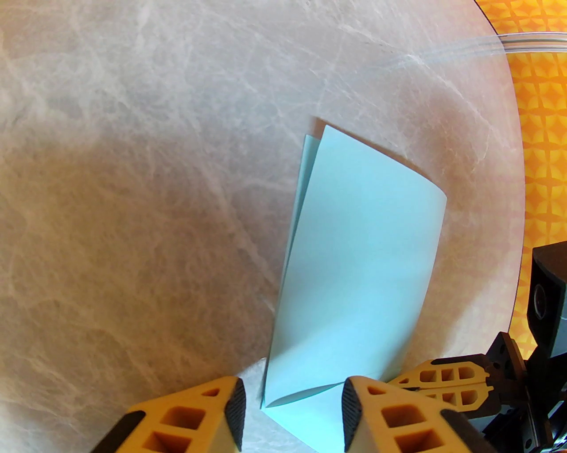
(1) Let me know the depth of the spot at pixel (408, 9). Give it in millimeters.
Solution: 135 millimeters.
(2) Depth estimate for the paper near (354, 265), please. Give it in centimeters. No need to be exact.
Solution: 12 centimeters.
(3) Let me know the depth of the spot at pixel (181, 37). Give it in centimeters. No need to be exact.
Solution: 7 centimeters.
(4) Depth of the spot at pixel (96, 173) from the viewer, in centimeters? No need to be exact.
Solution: 6 centimeters.
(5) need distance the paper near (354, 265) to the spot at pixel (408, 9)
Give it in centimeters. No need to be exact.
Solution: 17 centimeters.
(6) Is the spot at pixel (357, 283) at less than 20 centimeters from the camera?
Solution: Yep.
